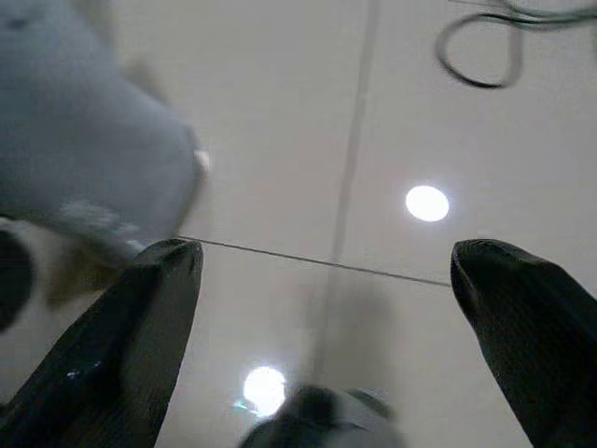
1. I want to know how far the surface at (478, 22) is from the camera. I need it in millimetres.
It's roughly 682 mm from the lens.
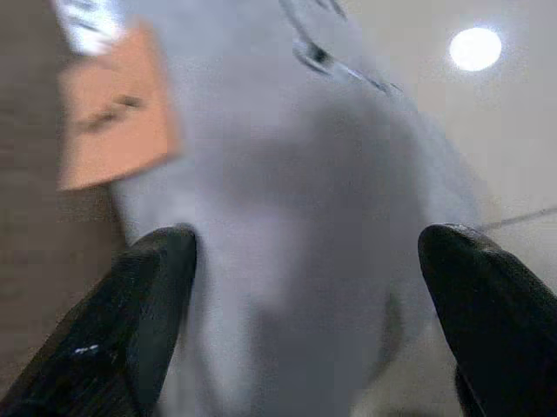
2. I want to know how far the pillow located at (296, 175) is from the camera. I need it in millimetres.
It's roughly 116 mm from the lens.
